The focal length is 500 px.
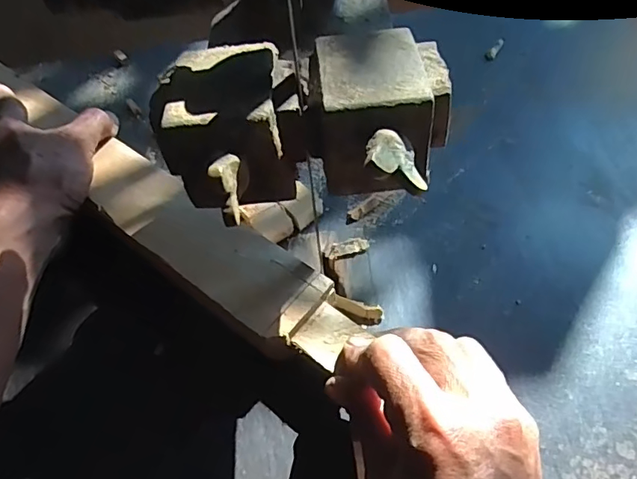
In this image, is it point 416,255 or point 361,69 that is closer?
point 361,69

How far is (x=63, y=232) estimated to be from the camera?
32.7 cm

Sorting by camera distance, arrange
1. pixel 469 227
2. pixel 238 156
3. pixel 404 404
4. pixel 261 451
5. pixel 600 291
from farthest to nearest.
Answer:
1. pixel 469 227
2. pixel 600 291
3. pixel 261 451
4. pixel 404 404
5. pixel 238 156

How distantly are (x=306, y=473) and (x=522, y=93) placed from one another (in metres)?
0.339

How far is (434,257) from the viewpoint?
0.323m

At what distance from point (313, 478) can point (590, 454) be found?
140mm

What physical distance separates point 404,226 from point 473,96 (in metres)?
0.149

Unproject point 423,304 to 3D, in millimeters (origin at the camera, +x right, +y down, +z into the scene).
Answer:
(64, 40, 304)

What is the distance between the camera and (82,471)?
0.897ft

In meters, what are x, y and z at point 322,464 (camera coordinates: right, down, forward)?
(0.002, 0.116, 0.255)

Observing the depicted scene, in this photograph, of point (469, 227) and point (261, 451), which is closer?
point (261, 451)

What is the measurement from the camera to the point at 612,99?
0.404m

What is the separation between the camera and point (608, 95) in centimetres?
40.8

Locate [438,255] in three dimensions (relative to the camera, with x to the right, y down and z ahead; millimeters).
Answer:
(78, 10, 323)

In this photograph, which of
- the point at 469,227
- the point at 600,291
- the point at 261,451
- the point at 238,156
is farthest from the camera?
the point at 469,227

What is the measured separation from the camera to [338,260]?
328 mm

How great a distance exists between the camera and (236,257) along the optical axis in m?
0.298

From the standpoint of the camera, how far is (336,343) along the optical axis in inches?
10.60

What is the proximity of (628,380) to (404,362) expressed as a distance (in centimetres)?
14.4

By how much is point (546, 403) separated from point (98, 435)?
9.81 inches

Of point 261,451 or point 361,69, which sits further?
point 261,451

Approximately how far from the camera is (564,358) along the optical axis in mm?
278

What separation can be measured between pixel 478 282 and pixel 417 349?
0.308 ft
